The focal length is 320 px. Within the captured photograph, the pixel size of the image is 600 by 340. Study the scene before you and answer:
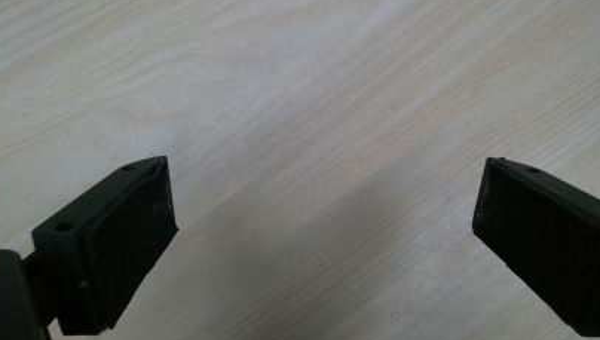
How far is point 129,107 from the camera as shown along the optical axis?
0.433 ft

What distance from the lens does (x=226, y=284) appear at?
0.122 m

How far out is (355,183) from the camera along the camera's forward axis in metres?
0.131

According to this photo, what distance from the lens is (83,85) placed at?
0.133 m

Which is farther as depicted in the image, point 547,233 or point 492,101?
point 492,101

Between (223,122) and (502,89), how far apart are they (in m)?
0.122

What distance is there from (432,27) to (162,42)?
0.120 metres

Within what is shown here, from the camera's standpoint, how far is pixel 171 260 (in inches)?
4.84

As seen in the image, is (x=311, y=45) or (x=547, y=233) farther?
(x=311, y=45)

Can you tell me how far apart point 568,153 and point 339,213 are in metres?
0.103

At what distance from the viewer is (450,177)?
0.437ft

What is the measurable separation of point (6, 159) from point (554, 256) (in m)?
0.183

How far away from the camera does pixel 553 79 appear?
0.467 feet

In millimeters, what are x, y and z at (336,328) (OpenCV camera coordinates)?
(14, 60, 121)

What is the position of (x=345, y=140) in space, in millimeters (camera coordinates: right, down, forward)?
(19, -12, 133)

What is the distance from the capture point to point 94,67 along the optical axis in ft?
0.440

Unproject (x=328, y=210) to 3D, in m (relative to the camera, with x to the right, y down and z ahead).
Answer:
(0.012, 0.016, 0.129)

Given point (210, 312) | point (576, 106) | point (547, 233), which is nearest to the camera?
point (547, 233)

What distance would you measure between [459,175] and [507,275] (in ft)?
0.142

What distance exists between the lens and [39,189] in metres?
0.125

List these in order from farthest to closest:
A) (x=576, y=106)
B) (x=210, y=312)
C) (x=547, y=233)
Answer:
(x=576, y=106) → (x=210, y=312) → (x=547, y=233)

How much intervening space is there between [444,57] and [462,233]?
7.7cm

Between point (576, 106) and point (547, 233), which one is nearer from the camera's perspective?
point (547, 233)
